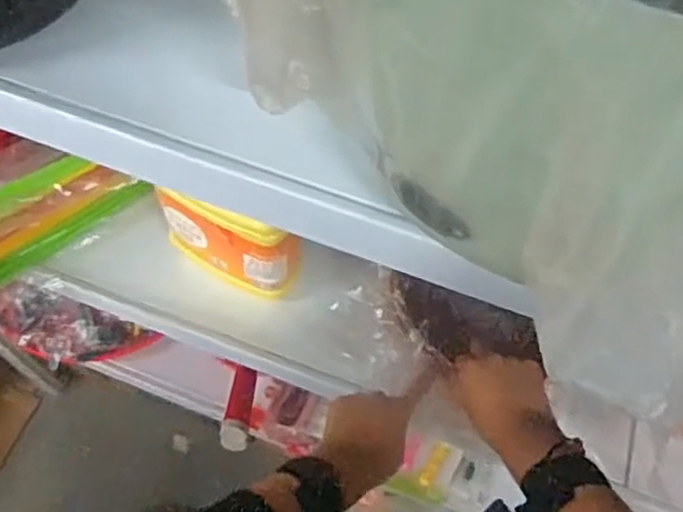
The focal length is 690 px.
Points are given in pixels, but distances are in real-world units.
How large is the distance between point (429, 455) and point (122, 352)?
483 mm

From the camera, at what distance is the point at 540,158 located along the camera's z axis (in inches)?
9.77

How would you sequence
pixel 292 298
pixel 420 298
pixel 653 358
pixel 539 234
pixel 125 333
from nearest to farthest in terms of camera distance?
pixel 539 234
pixel 653 358
pixel 420 298
pixel 292 298
pixel 125 333

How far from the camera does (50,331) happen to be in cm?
77.7

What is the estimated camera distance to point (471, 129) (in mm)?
260

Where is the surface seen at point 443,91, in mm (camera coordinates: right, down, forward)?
(39, -64, 263)

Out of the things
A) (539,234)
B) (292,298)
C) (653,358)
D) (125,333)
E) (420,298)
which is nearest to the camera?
(539,234)

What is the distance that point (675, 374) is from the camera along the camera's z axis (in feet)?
1.052

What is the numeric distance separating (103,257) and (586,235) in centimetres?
60.7

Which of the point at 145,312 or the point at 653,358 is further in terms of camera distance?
the point at 145,312

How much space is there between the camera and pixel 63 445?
1.484 metres

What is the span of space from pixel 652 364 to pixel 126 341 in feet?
2.919

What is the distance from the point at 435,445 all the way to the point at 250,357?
385mm

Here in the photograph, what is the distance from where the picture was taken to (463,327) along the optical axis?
0.633 metres

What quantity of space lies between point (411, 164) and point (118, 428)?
4.502 ft

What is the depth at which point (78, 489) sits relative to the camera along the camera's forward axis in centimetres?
149.7

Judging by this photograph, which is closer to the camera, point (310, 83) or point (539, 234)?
point (539, 234)

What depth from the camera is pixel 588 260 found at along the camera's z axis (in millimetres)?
283

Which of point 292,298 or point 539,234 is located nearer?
point 539,234

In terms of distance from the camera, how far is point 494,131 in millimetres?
252

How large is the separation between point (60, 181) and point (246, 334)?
9.87 inches

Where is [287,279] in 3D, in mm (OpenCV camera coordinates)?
(-55, 22, 703)

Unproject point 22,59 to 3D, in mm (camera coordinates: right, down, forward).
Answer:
(-202, -126, 429)
